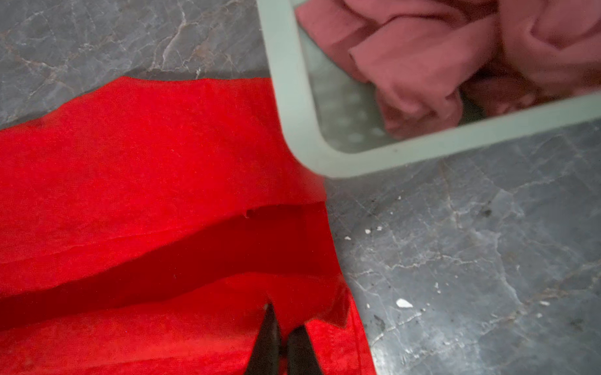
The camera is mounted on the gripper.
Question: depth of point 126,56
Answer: 7 in

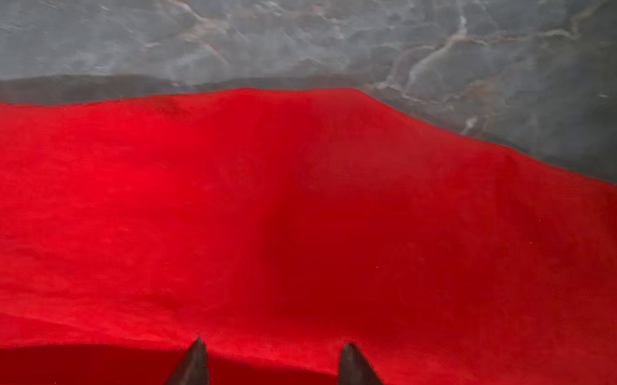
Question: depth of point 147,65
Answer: 6 in

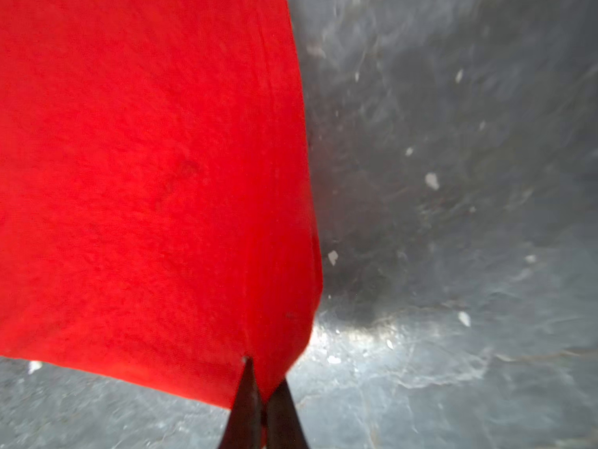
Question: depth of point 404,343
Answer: 5 in

